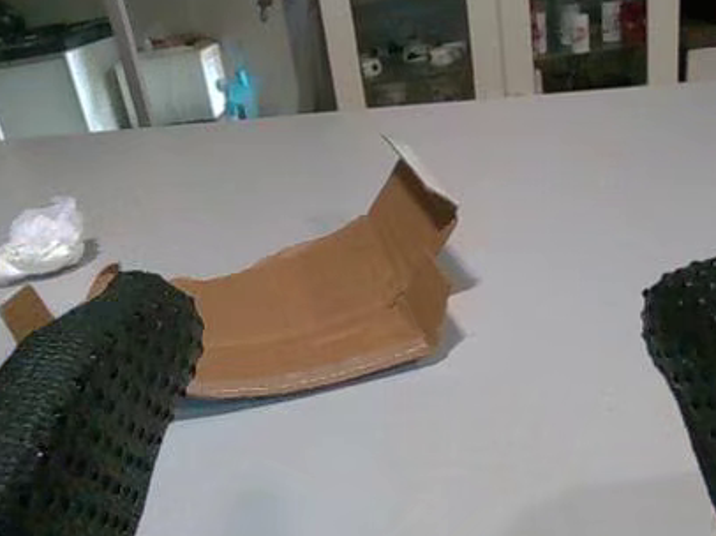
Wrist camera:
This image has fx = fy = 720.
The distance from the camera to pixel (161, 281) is 0.095 m.
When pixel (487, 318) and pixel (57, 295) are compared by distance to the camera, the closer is pixel (487, 318).
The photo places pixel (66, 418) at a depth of 0.067 m.
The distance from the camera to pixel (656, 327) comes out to 0.103 m.
